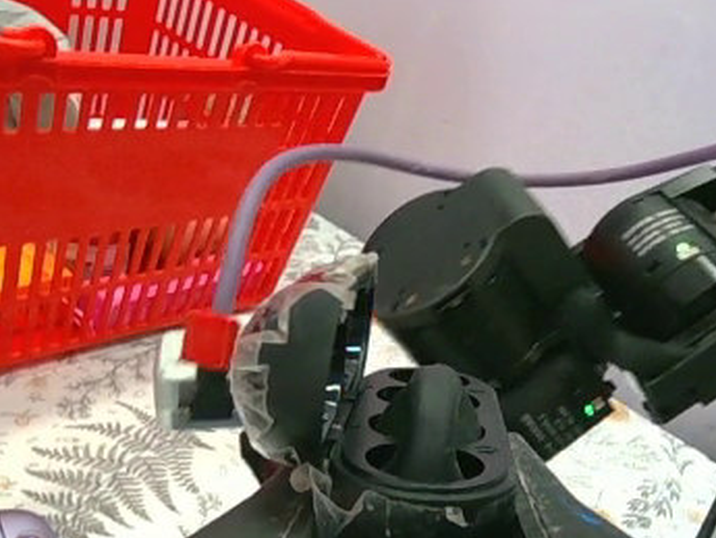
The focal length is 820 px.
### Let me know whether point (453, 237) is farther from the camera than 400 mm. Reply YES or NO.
NO

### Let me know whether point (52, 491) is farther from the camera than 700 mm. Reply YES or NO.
NO

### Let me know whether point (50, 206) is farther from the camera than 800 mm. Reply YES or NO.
NO

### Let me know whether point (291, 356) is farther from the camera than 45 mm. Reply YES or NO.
YES

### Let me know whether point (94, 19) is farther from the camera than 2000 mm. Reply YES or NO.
NO

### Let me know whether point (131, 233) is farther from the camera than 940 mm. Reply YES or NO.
NO

